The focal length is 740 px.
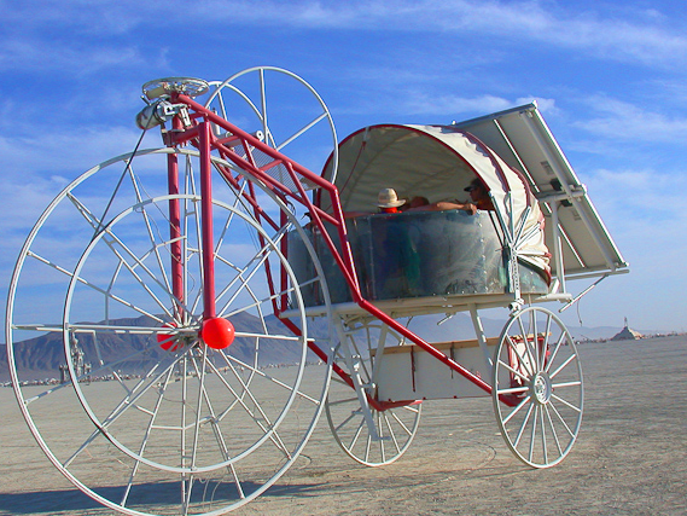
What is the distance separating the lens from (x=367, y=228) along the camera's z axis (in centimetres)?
854

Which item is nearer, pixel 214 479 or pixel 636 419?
pixel 214 479

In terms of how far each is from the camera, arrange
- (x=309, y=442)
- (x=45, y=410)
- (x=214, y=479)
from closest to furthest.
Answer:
(x=214, y=479), (x=309, y=442), (x=45, y=410)

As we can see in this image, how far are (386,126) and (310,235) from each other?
5.97 feet

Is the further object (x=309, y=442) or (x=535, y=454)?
(x=309, y=442)

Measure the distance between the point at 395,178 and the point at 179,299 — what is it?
16.3ft

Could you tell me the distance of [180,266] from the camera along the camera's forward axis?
7.85 metres

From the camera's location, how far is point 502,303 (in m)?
9.34

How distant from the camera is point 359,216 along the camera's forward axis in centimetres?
857

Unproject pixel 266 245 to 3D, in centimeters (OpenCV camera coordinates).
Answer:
(-78, -12, 752)

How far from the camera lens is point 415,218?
8502 mm

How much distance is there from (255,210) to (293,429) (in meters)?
6.98

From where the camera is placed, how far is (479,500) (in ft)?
24.6

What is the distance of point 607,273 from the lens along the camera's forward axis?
1239 cm

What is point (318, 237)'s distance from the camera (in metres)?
8.93

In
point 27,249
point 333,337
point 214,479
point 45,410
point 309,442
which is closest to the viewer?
point 27,249

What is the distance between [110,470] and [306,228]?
4810 mm

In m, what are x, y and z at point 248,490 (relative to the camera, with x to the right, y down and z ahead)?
(-1.15, 2.79, 8.85)

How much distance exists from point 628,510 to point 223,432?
411 inches

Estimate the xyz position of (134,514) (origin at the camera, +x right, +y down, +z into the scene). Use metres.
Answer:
(-1.79, 2.19, 6.26)

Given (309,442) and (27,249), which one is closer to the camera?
(27,249)

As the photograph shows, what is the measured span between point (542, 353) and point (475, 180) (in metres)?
2.43

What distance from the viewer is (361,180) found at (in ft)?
36.8
